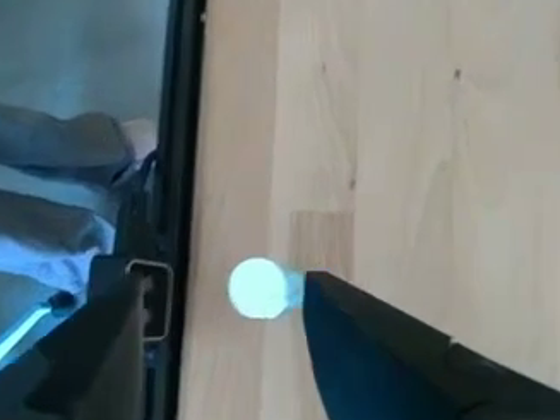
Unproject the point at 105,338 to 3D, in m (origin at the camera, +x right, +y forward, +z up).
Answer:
(-0.024, 0.073, -0.018)

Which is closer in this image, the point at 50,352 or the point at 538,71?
the point at 50,352

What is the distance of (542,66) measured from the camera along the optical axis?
291mm

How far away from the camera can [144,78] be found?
130.9cm

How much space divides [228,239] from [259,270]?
7.6cm

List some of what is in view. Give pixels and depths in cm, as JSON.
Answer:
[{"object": "white cap", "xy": [261, 290], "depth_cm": 25.3}]

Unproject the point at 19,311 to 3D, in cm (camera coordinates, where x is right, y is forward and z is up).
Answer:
(-64.4, 129.3, -25.3)

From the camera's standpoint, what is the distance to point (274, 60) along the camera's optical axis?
0.335 m

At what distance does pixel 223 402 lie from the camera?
0.312 m

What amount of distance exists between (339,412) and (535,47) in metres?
0.256

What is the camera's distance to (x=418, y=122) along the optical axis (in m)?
0.305

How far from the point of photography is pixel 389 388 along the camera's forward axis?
76 millimetres

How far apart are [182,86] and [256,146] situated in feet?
0.213

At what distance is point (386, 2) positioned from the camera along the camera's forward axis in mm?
320

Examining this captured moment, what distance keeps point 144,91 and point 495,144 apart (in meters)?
1.127

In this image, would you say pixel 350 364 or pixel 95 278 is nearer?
pixel 350 364

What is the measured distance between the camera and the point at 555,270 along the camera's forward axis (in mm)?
276

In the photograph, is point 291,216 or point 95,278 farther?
point 291,216
